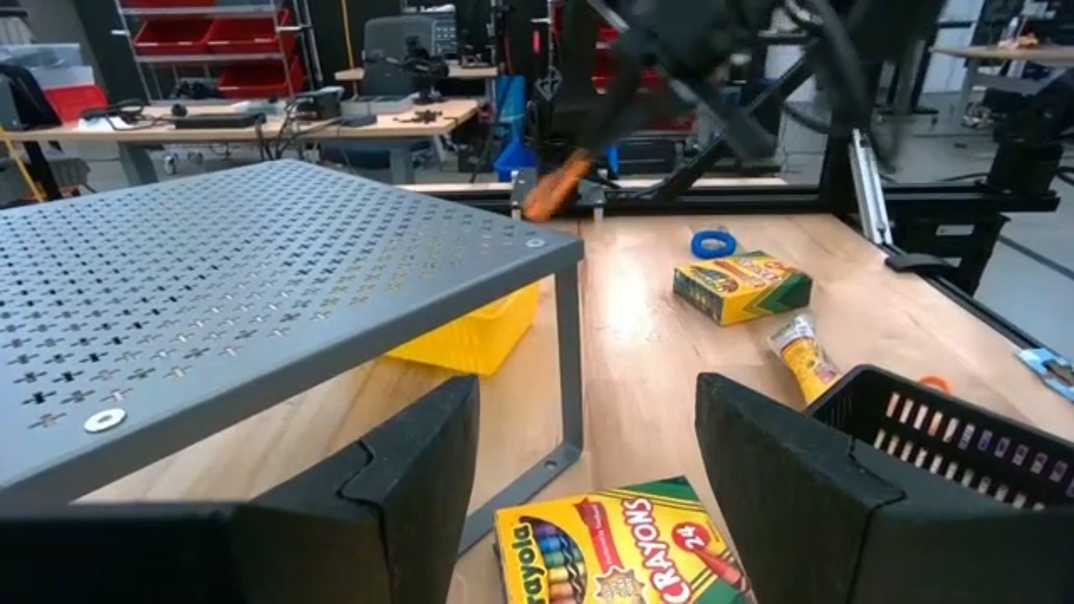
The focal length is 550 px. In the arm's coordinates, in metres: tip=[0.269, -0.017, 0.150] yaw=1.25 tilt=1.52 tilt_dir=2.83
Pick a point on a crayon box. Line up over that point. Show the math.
Crayon box: pixel (621, 546)
Going straight down, the gripper lands at: (592, 499)
Gap right in the image ≈ 0.018 m
Gap up in the image ≈ 0.088 m (measured in the arm's xy plane; from this camera angle, the point appears below the landing spot)
Image right, in the arm's axes = (cos(yaw), sin(yaw)) = (cos(1.25), sin(1.25)) = (0.315, 0.949)
Image up, in the arm's axes = (-sin(yaw), cos(yaw)) = (-0.949, 0.315)
Move = gap right · image right + gap up · image up = 0.018 · (0.315, 0.949) + 0.088 · (-0.949, 0.315) = (-0.078, 0.045) m
New position = tip + move = (0.269, -0.017) + (-0.078, 0.045) = (0.191, 0.028) m
Distance to move = √((-0.078)² + 0.045²) = 0.090 m
Already lined up (within 0.02 m)? 0.090 ≥ 0.02, so no
